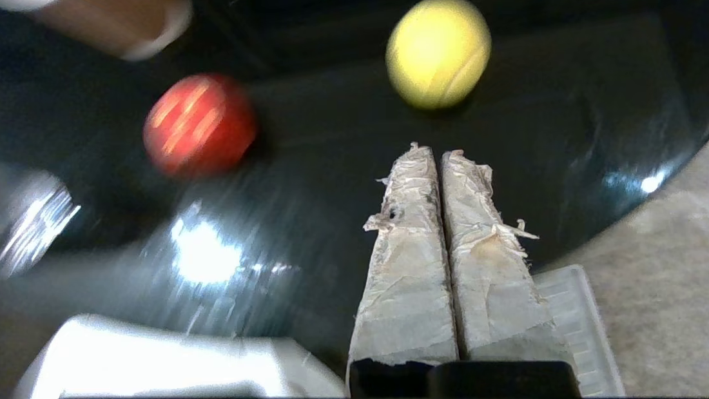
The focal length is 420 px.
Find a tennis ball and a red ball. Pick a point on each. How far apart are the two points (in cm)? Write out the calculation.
Tennis ball: at (437, 51), depth ≈ 27.2 cm
Red ball: at (198, 124), depth ≈ 28.4 cm
Gap across the image ≈ 16.9 cm
Depth gap = 28.4 - 27.2 = 1.2 cm
Total distance = √(gap across the image² + depth gap²) = √(16.9² + 1.2²) = 16.9 cm
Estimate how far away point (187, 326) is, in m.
0.307
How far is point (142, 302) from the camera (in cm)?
31.3
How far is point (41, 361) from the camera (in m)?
0.308
